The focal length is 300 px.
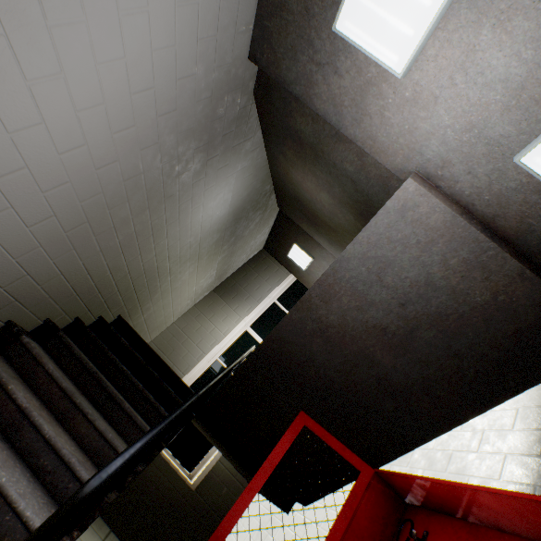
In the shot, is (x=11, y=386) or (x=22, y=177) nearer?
(x=22, y=177)

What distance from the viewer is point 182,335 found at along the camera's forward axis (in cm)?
548

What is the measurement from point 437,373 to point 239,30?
2772mm

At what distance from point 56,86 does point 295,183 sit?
2.66 m

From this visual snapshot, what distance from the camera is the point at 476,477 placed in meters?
1.75

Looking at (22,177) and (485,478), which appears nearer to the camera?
(22,177)

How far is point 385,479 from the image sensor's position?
2030 millimetres

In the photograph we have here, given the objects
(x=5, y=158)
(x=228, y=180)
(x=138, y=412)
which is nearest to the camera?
(x=5, y=158)

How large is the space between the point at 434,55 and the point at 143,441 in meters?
2.27

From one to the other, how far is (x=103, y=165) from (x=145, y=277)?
176 centimetres

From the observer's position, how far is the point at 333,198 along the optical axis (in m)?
3.18

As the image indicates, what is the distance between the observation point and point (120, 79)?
164 cm

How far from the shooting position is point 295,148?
2.88 m

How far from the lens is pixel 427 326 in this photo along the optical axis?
210cm

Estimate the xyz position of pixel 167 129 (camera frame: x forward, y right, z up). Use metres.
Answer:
(2.15, -0.74, 1.01)

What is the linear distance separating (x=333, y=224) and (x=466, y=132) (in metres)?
2.26

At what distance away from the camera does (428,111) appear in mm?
1718

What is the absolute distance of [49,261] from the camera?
2.14 metres

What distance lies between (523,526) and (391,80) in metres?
2.31

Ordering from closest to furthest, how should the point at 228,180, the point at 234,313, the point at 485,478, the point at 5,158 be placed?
1. the point at 5,158
2. the point at 485,478
3. the point at 228,180
4. the point at 234,313

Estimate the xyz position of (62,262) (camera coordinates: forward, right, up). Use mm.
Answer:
(2252, -1583, 62)

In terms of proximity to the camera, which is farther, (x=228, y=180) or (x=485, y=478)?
(x=228, y=180)

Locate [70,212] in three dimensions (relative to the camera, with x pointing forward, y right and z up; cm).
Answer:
(199, -134, 39)
